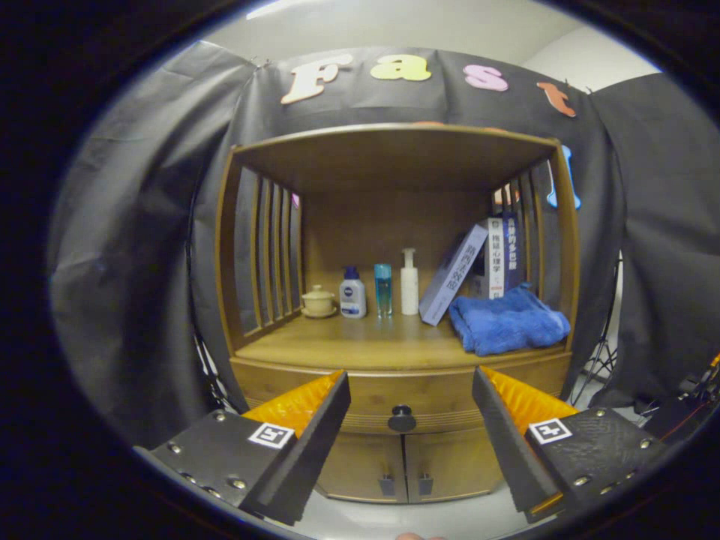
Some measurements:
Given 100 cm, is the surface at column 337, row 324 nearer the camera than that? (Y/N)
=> Y
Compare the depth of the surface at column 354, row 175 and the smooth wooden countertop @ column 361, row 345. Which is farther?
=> surface at column 354, row 175
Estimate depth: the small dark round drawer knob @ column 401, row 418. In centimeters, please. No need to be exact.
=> 28
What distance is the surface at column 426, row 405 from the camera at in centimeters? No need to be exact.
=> 29
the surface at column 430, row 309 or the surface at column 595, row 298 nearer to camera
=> surface at column 430, row 309
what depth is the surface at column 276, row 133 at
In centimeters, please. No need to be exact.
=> 71
